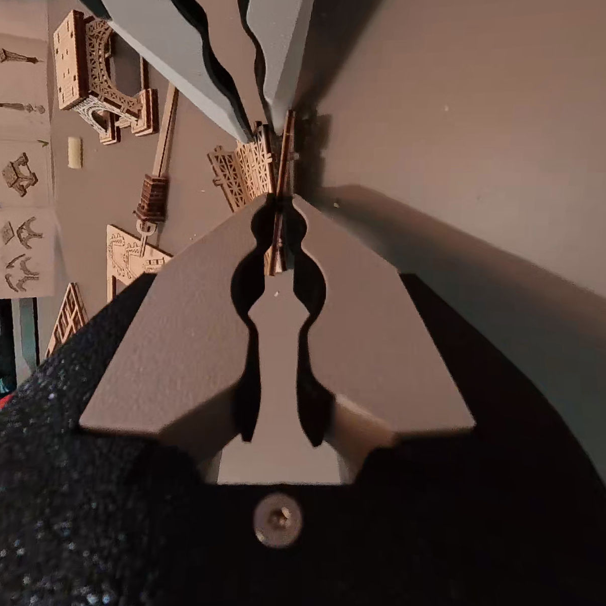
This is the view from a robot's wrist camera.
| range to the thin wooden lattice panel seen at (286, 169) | 6 in |
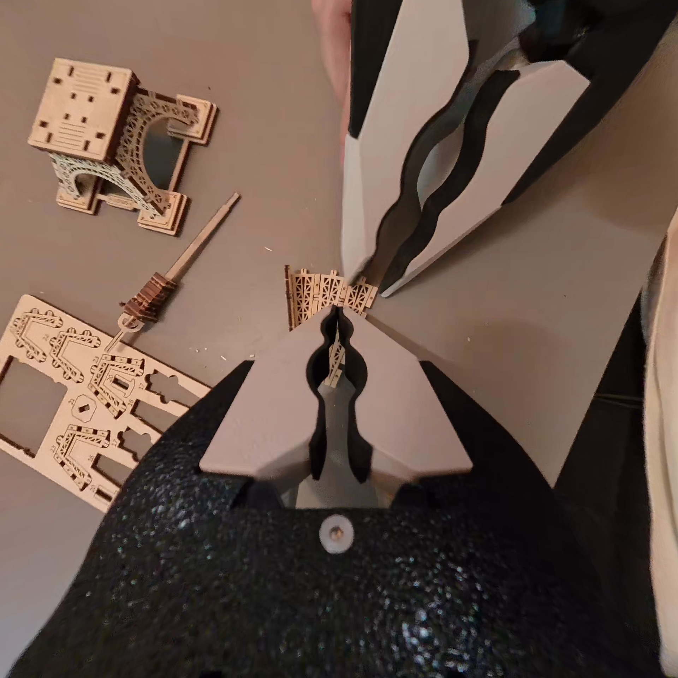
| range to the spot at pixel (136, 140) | 6 in |
